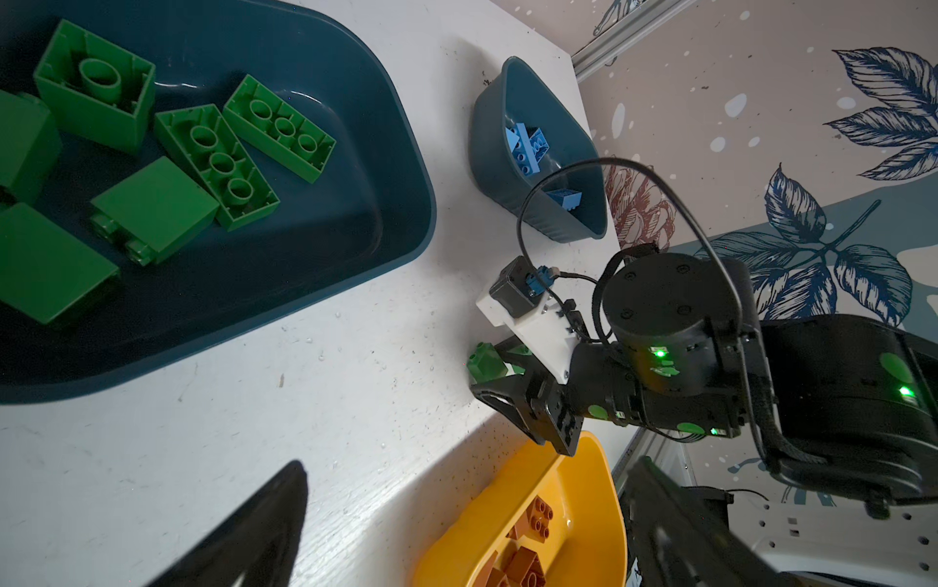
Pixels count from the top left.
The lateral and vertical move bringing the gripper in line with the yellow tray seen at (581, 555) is 13 centimetres to the right and 34 centimetres down.
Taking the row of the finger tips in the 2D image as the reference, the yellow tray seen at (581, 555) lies below it.
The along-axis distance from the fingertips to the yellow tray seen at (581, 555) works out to 14 centimetres.
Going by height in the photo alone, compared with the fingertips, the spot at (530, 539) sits lower.
